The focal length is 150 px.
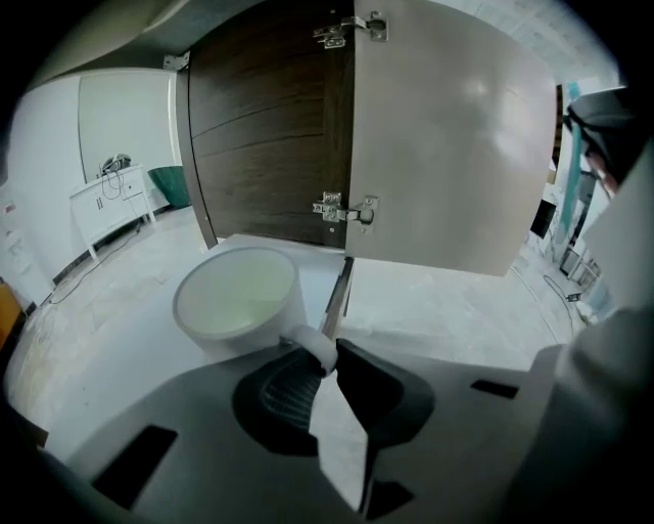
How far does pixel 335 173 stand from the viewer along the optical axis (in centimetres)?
22.6

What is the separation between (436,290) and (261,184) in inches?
25.07

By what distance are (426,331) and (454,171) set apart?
0.401 m

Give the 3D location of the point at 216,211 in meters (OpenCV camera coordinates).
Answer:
(-0.289, -0.135, 0.338)

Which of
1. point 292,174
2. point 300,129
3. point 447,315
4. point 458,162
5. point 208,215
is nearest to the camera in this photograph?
point 458,162

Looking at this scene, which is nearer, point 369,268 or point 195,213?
point 195,213

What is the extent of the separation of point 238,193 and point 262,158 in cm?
10.1

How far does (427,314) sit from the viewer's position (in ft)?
1.379

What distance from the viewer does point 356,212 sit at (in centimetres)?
22.9

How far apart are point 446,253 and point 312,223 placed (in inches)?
10.02

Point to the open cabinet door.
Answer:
(449, 132)

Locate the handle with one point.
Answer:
(312, 347)

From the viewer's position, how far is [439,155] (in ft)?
0.513

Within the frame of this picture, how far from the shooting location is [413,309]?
0.440 m

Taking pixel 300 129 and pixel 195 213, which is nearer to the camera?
pixel 300 129

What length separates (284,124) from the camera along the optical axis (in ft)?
0.649

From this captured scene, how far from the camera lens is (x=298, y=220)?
293mm

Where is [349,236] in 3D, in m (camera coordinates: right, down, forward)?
(0.038, -0.045, 0.256)

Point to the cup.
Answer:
(236, 297)

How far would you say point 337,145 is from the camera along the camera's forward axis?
7.94 inches
